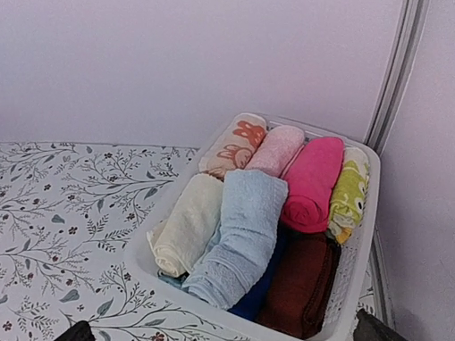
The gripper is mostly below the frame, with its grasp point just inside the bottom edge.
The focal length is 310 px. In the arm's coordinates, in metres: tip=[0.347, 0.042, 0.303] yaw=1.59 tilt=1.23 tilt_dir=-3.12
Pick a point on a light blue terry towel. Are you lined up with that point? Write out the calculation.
Light blue terry towel: at (232, 266)
Spot straight below the gripper: below the picture
Offset right in the picture ≈ 0.007 m
Offset up in the picture ≈ 0.127 m
Picture right, in the arm's axes = (cos(yaw), sin(yaw)) = (cos(1.59), sin(1.59)) = (-0.019, 1.000)
Picture up, in the arm's axes = (-sin(yaw), cos(yaw)) = (-1.000, -0.019)
Move = offset right × picture right + offset up × picture up = 0.007 × (-0.019, 1.000) + 0.127 × (-1.000, -0.019) = (-0.127, 0.005) m
New position = tip + move = (0.347, 0.042) + (-0.127, 0.005) = (0.220, 0.047) m
Length of the move = √((-0.127)² + 0.005²) = 0.127 m
Lined up (within 0.02 m)? 0.127 ≥ 0.02, so no
